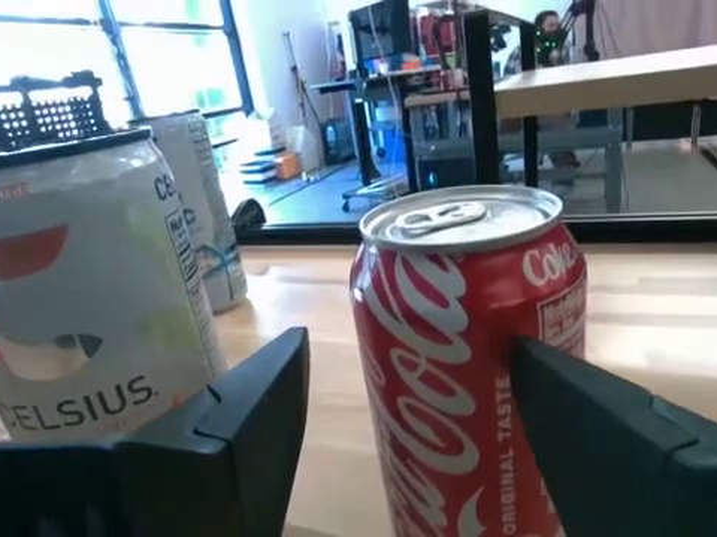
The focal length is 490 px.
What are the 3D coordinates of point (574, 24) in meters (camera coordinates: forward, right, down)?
(3.170, 1.443, -1.634)

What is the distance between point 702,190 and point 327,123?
3809mm

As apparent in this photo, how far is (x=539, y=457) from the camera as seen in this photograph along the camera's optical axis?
0.300 ft

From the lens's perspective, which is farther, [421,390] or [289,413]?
[421,390]

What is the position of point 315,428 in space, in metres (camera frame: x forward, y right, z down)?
(0.245, -0.021, 0.081)

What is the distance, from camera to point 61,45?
3370mm

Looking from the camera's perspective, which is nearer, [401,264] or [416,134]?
[401,264]

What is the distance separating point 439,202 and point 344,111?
18.909ft

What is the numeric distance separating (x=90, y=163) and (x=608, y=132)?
3163mm

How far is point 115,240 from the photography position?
10.9 centimetres

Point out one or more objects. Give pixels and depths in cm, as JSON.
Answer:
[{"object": "red Coca-Cola can", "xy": [465, 375], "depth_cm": 10.3}]

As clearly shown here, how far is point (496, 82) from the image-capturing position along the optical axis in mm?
228

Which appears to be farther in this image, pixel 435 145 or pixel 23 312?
pixel 435 145

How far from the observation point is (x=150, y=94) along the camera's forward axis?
4.075 m

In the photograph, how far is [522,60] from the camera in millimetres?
368

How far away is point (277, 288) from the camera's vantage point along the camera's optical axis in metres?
0.427

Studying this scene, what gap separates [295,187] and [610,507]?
4948 millimetres

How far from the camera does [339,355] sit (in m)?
0.308
